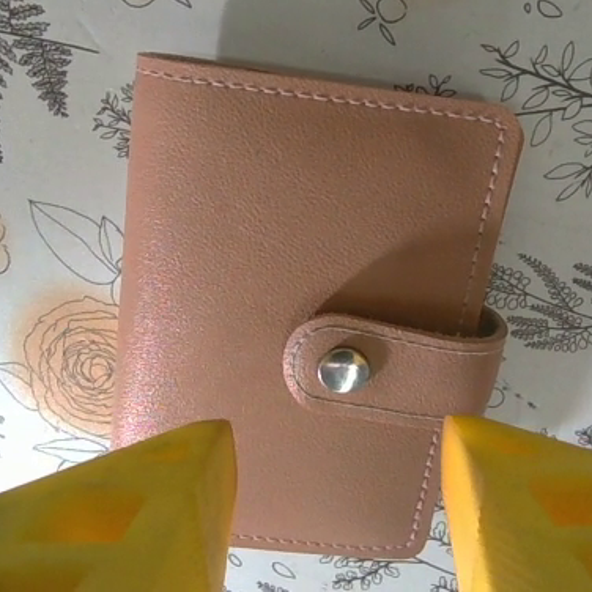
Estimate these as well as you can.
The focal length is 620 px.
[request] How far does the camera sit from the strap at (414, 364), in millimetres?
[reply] Close to 117 mm.
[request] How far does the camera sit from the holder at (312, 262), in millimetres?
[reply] Close to 116 mm.
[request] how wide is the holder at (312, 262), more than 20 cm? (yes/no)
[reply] No
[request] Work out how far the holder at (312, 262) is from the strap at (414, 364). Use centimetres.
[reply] They're about 2.7 cm apart.
